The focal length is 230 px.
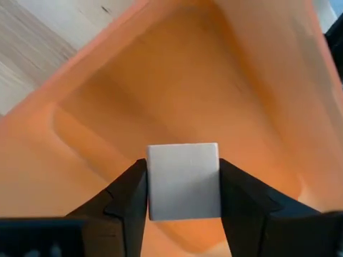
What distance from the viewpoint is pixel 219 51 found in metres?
0.127

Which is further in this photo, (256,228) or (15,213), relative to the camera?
(15,213)

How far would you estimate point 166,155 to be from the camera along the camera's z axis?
95 mm

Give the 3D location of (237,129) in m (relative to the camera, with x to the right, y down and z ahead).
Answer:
(0.042, 0.001, 0.152)

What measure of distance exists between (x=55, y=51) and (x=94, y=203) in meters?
0.092

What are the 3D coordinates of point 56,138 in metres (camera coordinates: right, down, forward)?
(-0.071, 0.006, 0.139)

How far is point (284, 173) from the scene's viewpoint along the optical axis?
0.564 ft

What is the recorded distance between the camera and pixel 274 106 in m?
0.143

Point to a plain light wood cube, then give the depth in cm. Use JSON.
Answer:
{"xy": [184, 180], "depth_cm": 9.3}

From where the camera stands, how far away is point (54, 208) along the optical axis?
0.161 metres

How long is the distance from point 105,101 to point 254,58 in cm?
8.7

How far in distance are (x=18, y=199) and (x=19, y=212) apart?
0.013 m

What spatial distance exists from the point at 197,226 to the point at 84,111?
125 millimetres

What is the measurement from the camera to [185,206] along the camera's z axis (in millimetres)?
92

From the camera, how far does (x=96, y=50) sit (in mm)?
122

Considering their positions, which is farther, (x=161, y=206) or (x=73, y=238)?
(x=161, y=206)

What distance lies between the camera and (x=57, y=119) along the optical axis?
0.441ft

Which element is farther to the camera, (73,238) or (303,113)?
(303,113)
